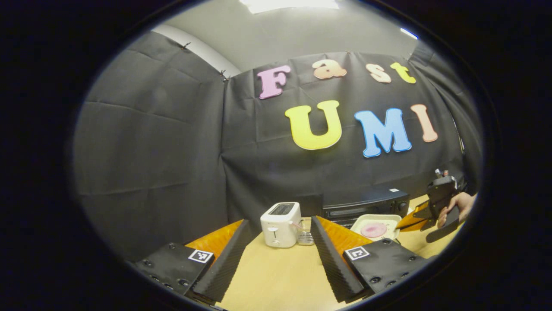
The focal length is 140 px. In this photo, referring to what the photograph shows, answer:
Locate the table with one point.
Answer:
(276, 276)

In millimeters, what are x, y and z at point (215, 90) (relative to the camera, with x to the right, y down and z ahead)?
(-544, -672, 1031)

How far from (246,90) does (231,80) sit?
34.7 cm

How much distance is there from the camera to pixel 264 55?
6.835 ft

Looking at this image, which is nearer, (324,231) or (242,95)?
(324,231)

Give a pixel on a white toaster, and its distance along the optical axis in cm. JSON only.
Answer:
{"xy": [281, 217], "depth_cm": 45.1}

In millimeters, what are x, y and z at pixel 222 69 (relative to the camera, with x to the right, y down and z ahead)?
(-672, -1220, 1315)

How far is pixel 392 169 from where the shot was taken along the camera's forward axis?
581mm

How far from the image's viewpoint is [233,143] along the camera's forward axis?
3.031 ft

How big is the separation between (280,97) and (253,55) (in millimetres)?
2275

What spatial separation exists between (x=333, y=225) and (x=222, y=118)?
1.098 metres

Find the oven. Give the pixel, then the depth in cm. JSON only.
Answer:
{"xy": [366, 203], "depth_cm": 36.4}

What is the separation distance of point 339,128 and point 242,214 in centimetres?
90.0

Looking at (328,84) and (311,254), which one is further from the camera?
(328,84)

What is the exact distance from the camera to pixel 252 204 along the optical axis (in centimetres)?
86.2

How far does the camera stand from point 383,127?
0.639m

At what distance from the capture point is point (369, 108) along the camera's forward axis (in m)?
0.691

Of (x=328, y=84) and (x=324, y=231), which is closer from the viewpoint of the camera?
(x=324, y=231)

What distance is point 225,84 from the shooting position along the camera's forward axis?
3.850 feet

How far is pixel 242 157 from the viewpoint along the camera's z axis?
0.888 metres
